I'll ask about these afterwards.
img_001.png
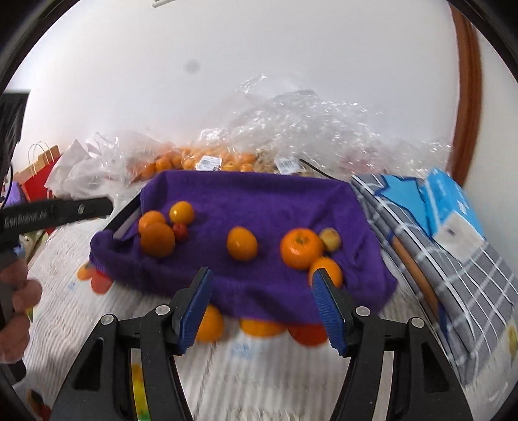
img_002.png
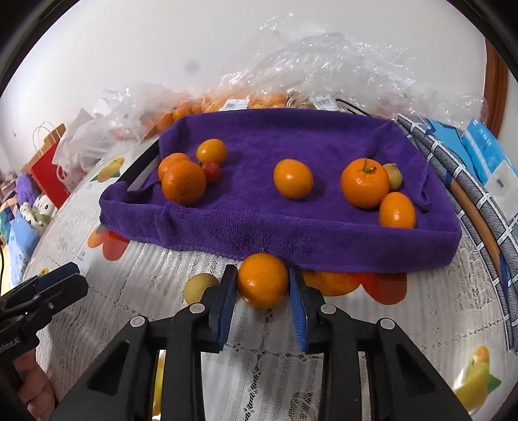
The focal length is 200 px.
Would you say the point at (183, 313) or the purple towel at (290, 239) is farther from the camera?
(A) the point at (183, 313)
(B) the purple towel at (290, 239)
B
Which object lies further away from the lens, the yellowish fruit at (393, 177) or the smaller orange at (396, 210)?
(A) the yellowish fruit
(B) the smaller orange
A
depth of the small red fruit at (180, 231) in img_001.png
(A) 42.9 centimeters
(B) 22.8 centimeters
B
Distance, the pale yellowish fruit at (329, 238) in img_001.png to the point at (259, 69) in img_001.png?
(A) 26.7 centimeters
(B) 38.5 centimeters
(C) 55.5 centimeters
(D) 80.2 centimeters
B
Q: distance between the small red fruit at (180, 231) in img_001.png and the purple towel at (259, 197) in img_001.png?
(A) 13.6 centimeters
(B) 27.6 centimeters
A
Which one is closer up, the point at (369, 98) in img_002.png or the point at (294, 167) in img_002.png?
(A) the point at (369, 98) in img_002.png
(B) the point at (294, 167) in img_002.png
B
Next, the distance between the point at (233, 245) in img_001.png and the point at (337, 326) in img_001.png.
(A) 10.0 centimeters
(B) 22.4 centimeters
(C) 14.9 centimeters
C
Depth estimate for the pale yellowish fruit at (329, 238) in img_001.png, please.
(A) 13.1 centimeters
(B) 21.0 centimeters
B
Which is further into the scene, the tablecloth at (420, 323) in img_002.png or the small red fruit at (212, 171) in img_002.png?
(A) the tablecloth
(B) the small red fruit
B
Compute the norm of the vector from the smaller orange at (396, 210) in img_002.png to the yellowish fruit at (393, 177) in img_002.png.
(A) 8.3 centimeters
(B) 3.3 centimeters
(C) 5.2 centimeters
C
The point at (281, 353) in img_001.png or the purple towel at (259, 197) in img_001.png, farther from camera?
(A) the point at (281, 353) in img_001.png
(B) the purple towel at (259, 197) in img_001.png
B
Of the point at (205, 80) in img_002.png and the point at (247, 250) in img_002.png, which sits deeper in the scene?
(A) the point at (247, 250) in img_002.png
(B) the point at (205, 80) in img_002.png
B
